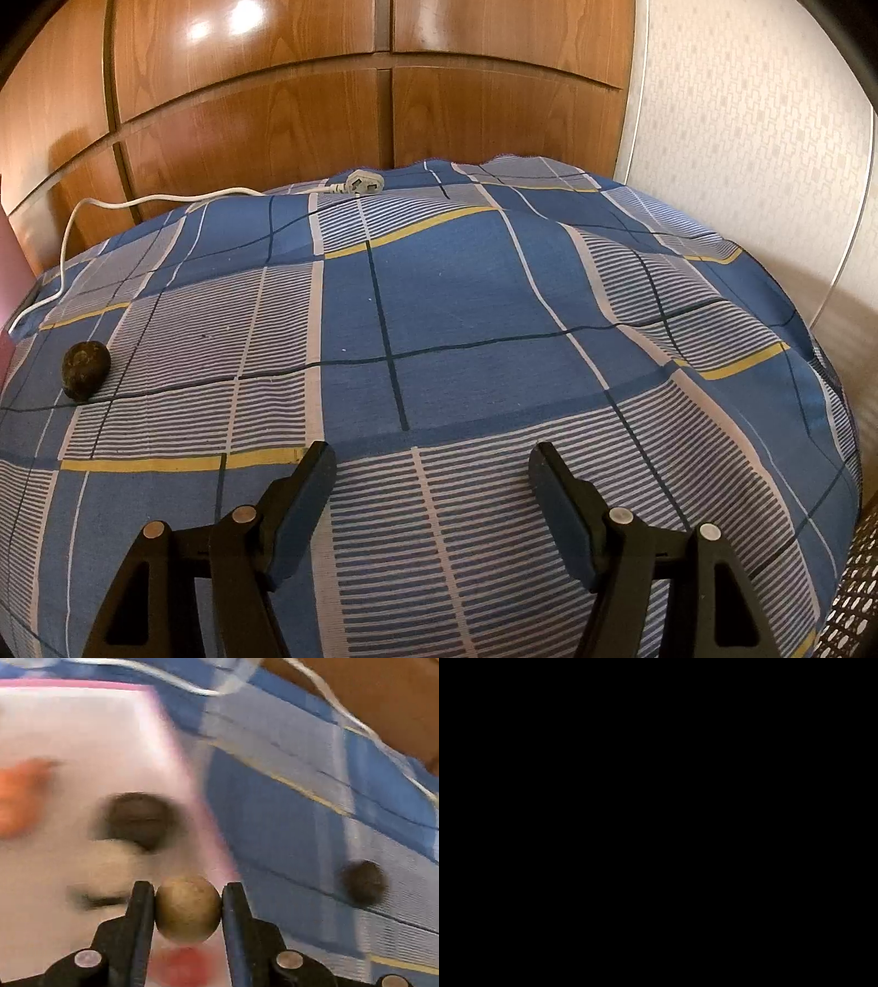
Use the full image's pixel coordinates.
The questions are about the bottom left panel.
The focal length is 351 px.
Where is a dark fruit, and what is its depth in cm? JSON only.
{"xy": [139, 820], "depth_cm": 19.4}
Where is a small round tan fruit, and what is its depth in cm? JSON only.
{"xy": [189, 908], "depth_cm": 10.1}
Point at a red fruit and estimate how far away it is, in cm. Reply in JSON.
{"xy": [183, 967], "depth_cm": 15.6}
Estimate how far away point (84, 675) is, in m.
0.307
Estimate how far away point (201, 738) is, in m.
0.311
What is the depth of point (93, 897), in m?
0.160
